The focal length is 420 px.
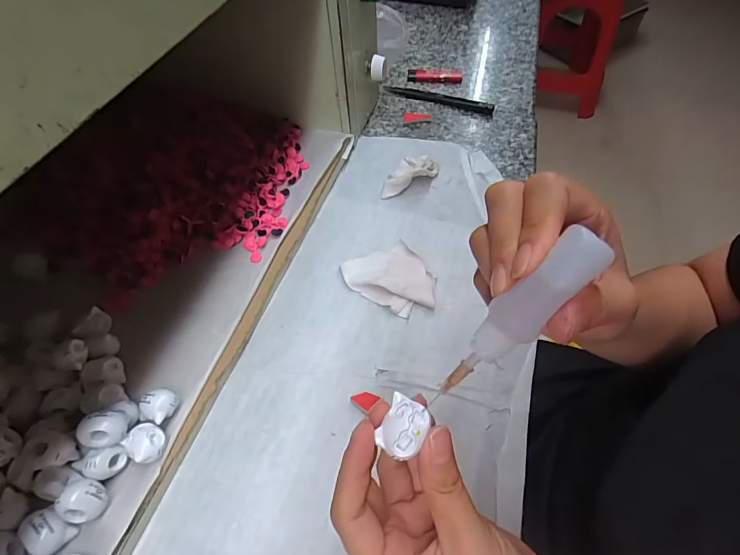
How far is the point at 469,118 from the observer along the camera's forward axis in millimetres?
551

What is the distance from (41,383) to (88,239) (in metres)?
0.143

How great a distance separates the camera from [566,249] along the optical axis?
0.148 meters

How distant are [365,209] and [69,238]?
272mm

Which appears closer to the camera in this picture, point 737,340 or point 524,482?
point 737,340

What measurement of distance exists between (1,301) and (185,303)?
143 millimetres

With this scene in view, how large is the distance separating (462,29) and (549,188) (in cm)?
74.2

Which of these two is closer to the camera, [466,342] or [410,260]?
[466,342]

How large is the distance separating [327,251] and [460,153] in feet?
0.703

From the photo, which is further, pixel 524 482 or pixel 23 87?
pixel 524 482

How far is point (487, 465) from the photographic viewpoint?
0.288 m

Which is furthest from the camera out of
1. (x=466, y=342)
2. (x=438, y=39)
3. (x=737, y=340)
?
(x=438, y=39)

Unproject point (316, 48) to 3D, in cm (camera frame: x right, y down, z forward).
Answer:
(-5.8, -25.2, 46.3)

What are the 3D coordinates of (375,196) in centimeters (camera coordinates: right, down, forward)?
(0.7, -8.8, 45.0)

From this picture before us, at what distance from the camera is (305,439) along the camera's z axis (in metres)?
0.302

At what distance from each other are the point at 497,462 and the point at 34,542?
0.928 ft

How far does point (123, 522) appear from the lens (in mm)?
264

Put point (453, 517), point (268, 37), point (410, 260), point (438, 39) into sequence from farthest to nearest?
point (438, 39)
point (268, 37)
point (410, 260)
point (453, 517)

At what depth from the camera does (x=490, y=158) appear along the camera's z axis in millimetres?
497

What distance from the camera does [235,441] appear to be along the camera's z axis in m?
0.305

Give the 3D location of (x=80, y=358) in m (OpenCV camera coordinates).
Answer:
(-0.200, 0.056, 0.304)

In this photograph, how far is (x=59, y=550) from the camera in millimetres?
254

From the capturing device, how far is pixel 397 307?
362mm
